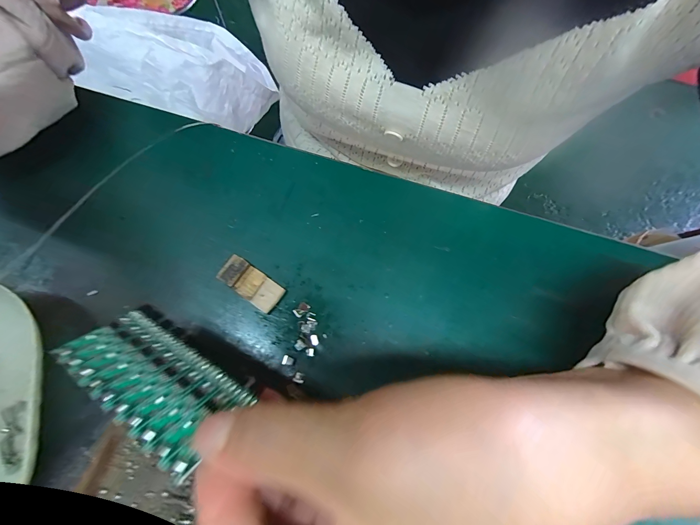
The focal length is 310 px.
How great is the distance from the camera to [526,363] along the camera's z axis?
173mm

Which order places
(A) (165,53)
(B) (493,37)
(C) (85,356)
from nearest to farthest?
(C) (85,356) < (B) (493,37) < (A) (165,53)

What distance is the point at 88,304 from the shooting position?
0.18m

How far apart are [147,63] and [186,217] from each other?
1.819ft

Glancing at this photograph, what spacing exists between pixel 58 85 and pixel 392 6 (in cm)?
20.5

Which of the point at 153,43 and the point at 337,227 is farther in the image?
the point at 153,43

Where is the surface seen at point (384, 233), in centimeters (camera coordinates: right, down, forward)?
(2.3, -1.9, 20.1)

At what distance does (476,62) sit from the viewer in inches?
7.21

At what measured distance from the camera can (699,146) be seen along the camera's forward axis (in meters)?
1.14

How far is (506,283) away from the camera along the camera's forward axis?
7.71 inches

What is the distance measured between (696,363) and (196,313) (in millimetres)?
227

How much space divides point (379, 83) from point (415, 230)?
10.5 cm

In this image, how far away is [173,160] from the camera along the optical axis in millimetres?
211

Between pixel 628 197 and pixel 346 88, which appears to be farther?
pixel 628 197

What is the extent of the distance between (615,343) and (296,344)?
153 millimetres

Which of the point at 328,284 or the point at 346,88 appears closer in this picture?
the point at 328,284

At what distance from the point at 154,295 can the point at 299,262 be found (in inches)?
3.50

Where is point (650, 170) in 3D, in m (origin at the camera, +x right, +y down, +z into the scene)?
(1.118, -0.342, 1.135)

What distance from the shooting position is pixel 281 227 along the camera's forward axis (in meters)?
0.20

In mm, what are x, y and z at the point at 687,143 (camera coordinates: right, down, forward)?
(1264, -444, 1142)

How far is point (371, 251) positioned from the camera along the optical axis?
0.20 metres

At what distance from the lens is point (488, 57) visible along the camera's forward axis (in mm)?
179

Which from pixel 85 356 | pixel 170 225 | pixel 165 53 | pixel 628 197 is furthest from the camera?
pixel 628 197
